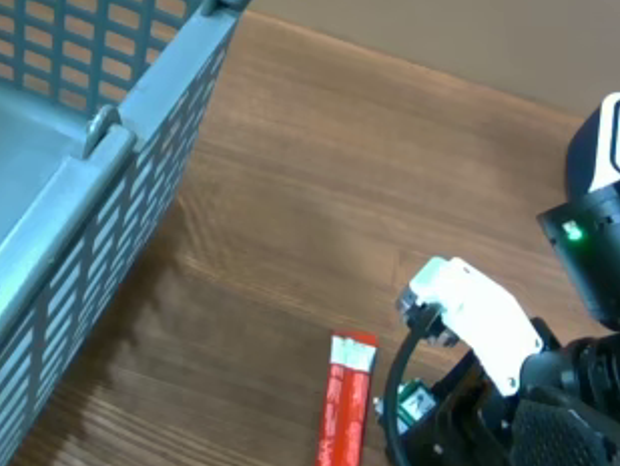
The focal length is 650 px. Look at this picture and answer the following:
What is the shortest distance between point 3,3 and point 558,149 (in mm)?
568

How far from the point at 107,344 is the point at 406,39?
490 millimetres

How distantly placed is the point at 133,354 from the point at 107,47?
232mm

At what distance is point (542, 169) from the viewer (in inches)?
27.79

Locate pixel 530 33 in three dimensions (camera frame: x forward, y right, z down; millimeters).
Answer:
(722, 225, -209)

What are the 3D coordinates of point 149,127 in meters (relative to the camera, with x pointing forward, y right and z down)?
(0.201, -0.051, -0.033)

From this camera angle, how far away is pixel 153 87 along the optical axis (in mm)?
213

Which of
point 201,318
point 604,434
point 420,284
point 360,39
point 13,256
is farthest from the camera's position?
point 360,39

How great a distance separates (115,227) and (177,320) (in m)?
0.196

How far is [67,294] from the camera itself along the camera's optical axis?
10.30 inches

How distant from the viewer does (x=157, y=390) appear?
441mm

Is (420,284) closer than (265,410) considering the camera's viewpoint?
Yes

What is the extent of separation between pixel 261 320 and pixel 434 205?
21.7 cm

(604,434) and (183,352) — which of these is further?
(183,352)

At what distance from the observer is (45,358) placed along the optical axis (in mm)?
296

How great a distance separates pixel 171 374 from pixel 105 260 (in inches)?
6.24

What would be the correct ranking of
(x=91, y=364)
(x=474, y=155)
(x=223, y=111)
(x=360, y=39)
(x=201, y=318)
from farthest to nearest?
(x=360, y=39) → (x=474, y=155) → (x=223, y=111) → (x=201, y=318) → (x=91, y=364)

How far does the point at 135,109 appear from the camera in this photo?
20.2 centimetres

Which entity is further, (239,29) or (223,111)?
(239,29)

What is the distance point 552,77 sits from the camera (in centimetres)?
75.6

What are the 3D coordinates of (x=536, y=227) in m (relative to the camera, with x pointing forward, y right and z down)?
(0.649, 0.203, -0.006)

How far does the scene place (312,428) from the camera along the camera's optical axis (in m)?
0.460

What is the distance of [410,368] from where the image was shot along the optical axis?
0.514 meters
